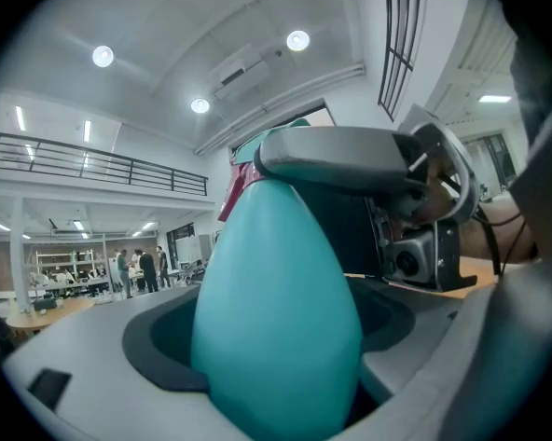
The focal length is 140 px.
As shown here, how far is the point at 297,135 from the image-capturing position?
6.6 cm

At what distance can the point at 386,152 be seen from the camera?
0.176ft

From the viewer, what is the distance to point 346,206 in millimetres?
104

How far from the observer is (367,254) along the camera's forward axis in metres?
0.100

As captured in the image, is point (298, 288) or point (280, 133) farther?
point (280, 133)

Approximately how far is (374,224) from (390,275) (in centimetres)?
4.4

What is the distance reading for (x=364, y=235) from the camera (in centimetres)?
10.1

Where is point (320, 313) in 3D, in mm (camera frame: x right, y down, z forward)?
(16, 34, 45)

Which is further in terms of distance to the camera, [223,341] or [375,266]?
[375,266]

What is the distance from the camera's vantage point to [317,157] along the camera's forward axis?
0.061m

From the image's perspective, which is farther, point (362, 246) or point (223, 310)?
point (362, 246)

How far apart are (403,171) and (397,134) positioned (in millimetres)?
28

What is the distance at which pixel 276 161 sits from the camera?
0.071 meters

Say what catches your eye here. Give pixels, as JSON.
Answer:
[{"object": "railed gallery", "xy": [88, 160]}]

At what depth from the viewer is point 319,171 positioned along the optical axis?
64mm

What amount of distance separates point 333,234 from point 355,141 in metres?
0.073

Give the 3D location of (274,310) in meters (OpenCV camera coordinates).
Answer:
(0.000, 0.033, 0.047)
